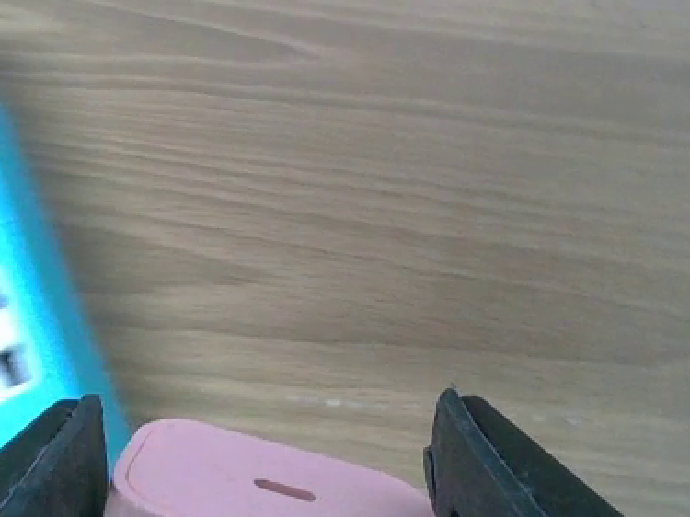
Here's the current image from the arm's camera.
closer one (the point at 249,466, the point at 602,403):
The point at 249,466.
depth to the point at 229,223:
0.21 meters.
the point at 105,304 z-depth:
0.21 meters.
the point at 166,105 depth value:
0.22 meters.
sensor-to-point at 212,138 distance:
0.21 meters.
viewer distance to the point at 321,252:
0.21 meters.
